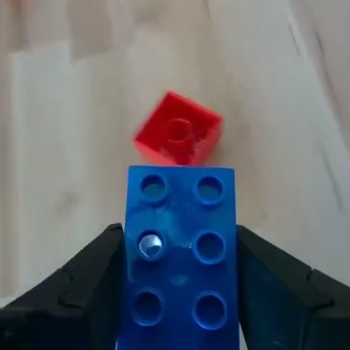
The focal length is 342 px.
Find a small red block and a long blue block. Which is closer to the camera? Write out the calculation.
Small red block: at (176, 127), depth ~ 16.3 cm
Long blue block: at (181, 250), depth ~ 9.0 cm
Compare the depths: 9.0 < 16.3
Closer to the camera: long blue block
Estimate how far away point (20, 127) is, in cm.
20.5
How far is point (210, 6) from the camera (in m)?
0.206
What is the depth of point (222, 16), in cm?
20.2
